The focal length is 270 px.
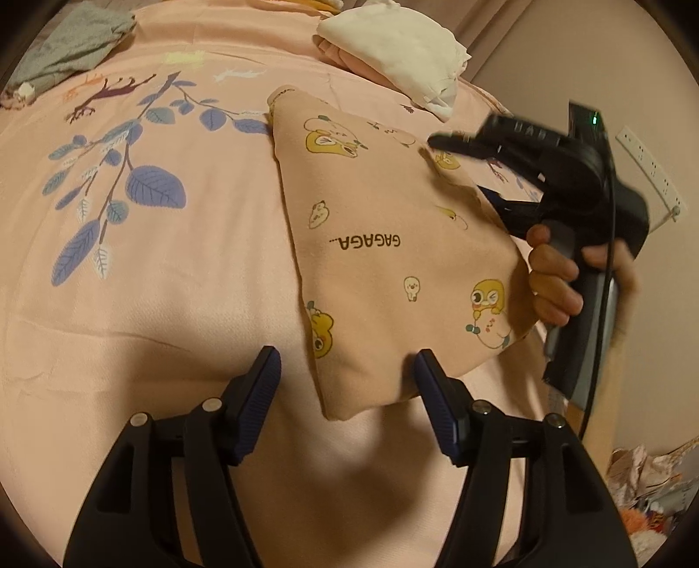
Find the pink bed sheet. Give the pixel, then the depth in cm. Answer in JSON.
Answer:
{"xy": [153, 305], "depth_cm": 9.2}

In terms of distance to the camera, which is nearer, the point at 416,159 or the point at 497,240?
the point at 497,240

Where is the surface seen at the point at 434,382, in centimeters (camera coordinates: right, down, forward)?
(3.1, 3.5, 9.0)

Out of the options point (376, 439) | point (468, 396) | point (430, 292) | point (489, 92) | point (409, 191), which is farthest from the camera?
point (489, 92)

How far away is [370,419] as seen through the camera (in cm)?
10.7

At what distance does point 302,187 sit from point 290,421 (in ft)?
0.388

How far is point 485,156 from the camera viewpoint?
16.0cm

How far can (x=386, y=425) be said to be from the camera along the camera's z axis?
10.8 cm

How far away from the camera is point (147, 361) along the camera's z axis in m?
0.081

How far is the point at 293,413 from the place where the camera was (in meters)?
0.097

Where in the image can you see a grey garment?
(74, 39)

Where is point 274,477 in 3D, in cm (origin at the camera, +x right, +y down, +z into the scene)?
(-2.9, 7.2, 8.0)

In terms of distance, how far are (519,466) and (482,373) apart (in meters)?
0.075

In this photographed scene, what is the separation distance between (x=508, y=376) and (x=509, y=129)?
0.534 feet

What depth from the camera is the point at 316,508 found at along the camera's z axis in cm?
7.8

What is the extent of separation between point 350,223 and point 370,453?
106mm

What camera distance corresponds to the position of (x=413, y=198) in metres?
0.155

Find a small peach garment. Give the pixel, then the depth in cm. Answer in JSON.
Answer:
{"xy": [384, 244], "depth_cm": 12.8}

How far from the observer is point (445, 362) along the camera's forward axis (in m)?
0.126

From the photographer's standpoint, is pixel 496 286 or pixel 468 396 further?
pixel 496 286
